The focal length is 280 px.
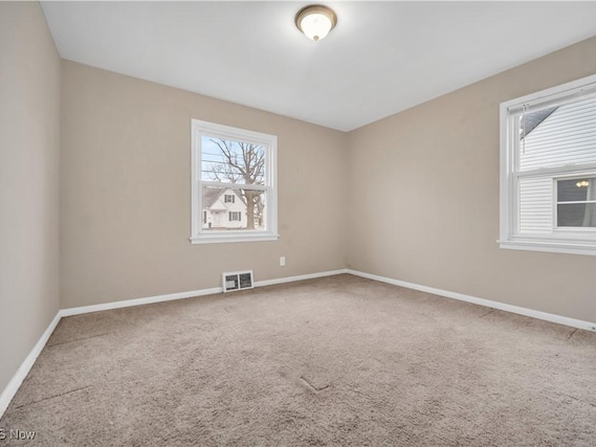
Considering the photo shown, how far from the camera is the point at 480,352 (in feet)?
6.45

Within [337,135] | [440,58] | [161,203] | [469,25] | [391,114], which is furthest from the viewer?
[337,135]

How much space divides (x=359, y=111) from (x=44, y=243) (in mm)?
3746

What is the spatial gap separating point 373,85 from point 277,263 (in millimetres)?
2640

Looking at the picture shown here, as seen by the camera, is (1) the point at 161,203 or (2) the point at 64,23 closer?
(2) the point at 64,23

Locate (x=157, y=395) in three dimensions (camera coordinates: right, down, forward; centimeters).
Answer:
(-75, 92, 157)

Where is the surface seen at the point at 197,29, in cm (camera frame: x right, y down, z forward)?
(-82, -159, 237)

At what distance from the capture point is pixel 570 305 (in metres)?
2.39

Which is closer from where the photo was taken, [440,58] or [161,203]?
[440,58]

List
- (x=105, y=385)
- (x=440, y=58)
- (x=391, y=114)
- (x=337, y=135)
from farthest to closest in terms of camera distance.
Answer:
(x=337, y=135)
(x=391, y=114)
(x=440, y=58)
(x=105, y=385)

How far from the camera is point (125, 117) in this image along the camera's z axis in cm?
310

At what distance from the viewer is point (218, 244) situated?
12.1 feet

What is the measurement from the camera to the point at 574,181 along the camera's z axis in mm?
2421

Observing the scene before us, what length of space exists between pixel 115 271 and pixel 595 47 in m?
4.88

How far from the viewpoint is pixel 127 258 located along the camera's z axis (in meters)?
3.12

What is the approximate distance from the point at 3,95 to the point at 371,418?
8.02ft

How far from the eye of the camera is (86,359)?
1980mm

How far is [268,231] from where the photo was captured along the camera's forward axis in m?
4.12

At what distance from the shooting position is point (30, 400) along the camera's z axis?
60.2 inches

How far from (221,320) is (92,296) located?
1375 mm

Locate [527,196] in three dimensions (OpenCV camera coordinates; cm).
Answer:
(229, -27, 272)

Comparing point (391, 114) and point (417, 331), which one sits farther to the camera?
point (391, 114)

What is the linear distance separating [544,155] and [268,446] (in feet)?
10.8
